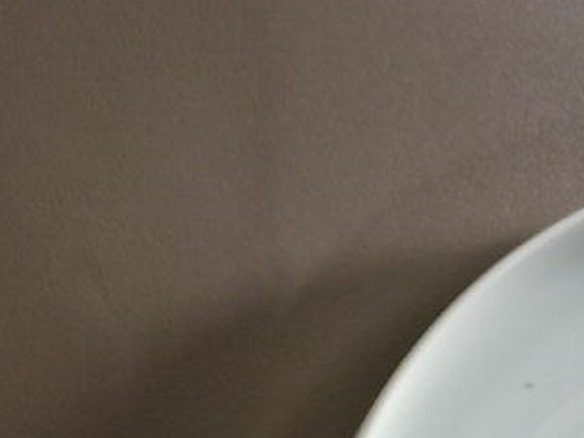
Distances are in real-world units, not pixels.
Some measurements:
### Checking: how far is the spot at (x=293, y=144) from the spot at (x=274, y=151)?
It's about 0.4 centimeters.

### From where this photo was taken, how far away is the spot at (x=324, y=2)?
The camera is 18.1 centimeters from the spot at (x=324, y=2).

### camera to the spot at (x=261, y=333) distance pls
17.8 centimeters from the camera.

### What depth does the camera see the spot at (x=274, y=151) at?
Close to 17.8 centimeters.

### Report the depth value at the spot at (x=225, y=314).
17.6 centimeters, roughly.

